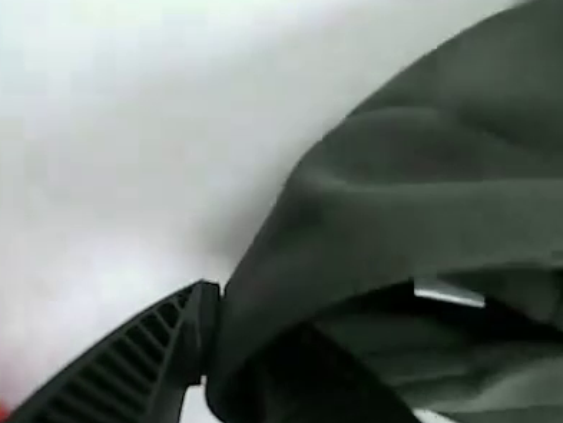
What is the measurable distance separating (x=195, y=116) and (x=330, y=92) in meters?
0.031

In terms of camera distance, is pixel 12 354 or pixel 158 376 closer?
pixel 158 376

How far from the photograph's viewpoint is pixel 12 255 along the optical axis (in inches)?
6.41

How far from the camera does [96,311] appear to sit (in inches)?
6.63

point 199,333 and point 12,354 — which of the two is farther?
point 12,354

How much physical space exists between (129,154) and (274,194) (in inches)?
1.42

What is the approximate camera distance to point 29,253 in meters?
0.163

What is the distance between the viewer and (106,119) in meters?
0.150

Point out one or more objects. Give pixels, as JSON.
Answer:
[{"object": "dark shirt", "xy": [483, 195]}, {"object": "small pale tag", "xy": [450, 293]}]

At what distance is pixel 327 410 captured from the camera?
9.6 cm

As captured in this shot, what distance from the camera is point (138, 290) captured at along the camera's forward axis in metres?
0.167

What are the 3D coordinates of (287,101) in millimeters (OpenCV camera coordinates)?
(1, -25, 149)

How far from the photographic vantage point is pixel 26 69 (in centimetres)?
14.5

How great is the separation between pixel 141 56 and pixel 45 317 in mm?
74

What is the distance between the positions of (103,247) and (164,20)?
0.058m

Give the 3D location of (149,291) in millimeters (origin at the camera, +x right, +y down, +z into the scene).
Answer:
(-34, 21, 167)

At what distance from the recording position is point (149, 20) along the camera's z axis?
0.142m
